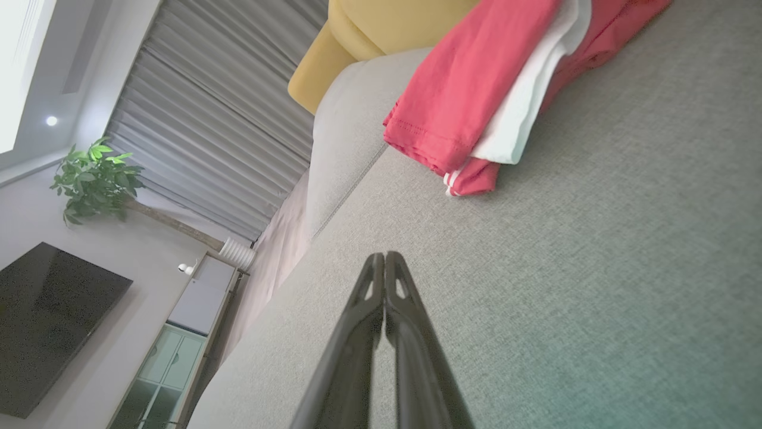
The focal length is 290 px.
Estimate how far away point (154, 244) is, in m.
3.015
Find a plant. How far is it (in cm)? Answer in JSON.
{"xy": [94, 179], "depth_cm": 257.7}
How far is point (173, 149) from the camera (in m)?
3.451
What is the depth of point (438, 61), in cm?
23.6
